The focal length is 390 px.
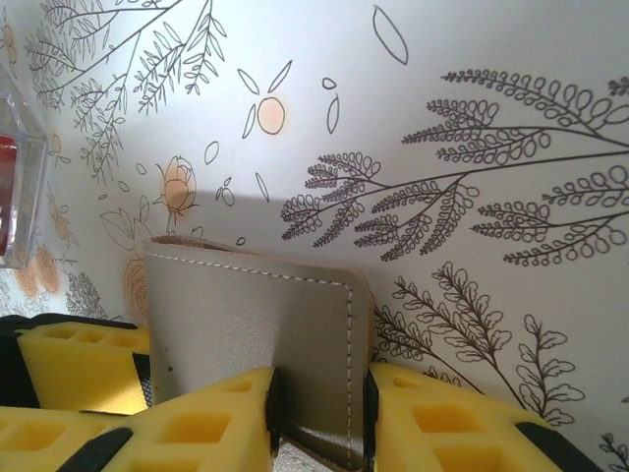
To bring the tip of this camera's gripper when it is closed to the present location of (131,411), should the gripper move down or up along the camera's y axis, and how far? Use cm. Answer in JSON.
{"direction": "down", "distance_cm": 2.8}

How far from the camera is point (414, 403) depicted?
0.070m

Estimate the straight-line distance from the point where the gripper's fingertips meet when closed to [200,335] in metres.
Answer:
0.034

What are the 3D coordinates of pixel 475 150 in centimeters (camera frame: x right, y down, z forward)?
(2.9, -1.6, 7.0)

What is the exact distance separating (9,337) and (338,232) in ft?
0.405

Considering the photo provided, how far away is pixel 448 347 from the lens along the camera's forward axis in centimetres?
8.1

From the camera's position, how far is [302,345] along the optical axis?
0.086 metres

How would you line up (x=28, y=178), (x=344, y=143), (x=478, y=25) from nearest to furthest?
(x=478, y=25), (x=344, y=143), (x=28, y=178)

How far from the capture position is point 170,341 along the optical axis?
0.109 metres

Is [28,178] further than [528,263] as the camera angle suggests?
Yes

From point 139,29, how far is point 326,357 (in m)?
0.115

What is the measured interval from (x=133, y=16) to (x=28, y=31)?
84 millimetres

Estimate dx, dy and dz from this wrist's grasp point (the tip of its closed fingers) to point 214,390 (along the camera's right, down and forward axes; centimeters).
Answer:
(-2.2, -0.5, -1.7)

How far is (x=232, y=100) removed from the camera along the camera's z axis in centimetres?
10.3

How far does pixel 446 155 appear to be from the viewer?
73 mm

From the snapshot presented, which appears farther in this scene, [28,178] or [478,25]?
[28,178]

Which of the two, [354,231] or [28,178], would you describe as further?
[28,178]

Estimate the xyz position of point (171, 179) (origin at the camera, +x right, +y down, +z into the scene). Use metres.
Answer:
(-0.048, -0.019, 0.127)

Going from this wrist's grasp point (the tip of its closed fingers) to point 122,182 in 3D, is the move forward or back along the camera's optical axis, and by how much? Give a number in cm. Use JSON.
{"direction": "forward", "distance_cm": 5.3}

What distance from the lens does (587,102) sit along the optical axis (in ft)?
0.194

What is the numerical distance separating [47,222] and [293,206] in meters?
0.168

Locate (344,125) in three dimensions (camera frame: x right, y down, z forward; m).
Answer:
(0.006, -0.024, 0.085)

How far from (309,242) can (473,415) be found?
0.052 m

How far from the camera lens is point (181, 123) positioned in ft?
0.387

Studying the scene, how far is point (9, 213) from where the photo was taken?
203mm

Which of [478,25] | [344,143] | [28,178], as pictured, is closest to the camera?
[478,25]
